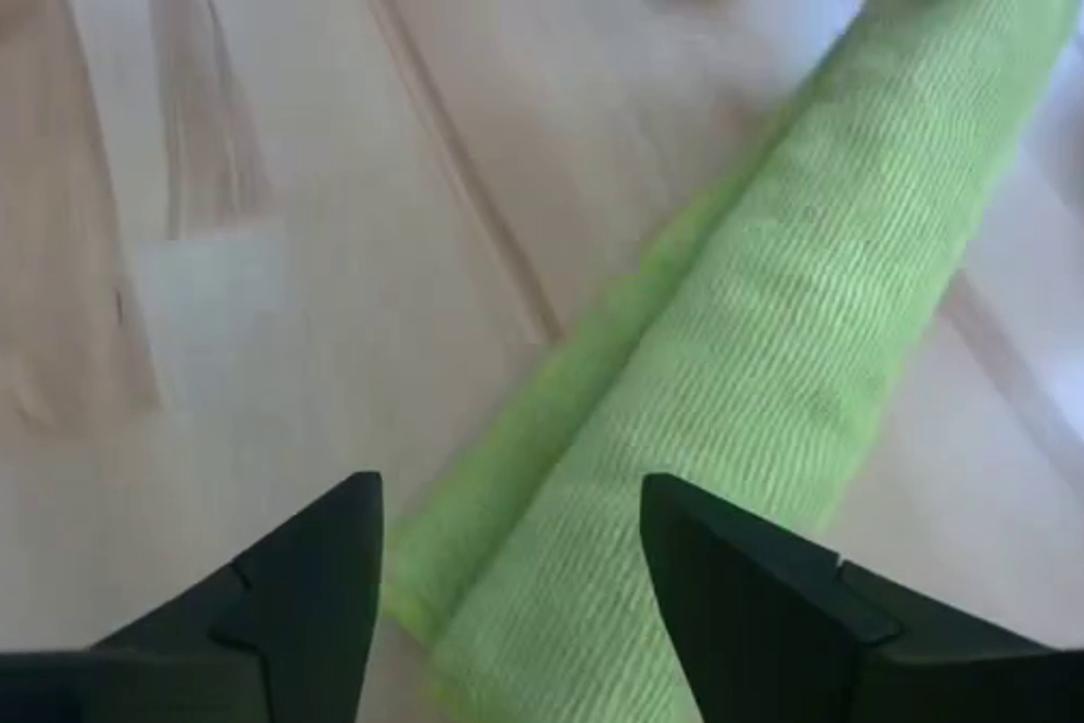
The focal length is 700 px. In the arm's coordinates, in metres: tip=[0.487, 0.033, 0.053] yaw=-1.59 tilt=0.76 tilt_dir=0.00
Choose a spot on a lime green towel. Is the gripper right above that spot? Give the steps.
Lime green towel: at (733, 404)
Where the gripper would land: (522, 553)
Gap right in the picture: about 0.046 m
Gap up in the picture: about 0.031 m
Picture right, in the arm's axes = (cos(yaw), sin(yaw)) = (cos(-1.59), sin(-1.59)) = (-0.019, -1.000)
Picture up, in the arm's axes = (-sin(yaw), cos(yaw)) = (1.000, -0.019)
Move = gap right * picture right + gap up * picture up = 0.046 * (-0.019, -1.000) + 0.031 * (1.000, -0.019) = (0.030, -0.047) m
New position = tip + move = (0.487, 0.033) + (0.030, -0.047) = (0.517, -0.014) m
Distance to move = sqrt(0.030^2 + (-0.047)^2) = 0.056 m
Lined up (within 0.02 m)? 0.056 >= 0.02, so no
